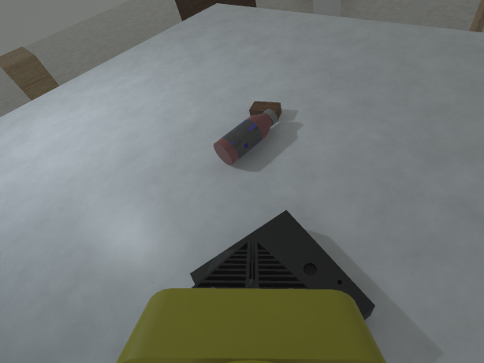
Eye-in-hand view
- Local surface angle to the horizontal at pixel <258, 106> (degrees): 1°
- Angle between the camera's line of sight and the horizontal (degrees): 48°
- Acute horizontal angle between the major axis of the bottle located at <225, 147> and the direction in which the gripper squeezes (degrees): 45°
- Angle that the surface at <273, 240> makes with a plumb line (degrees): 90°
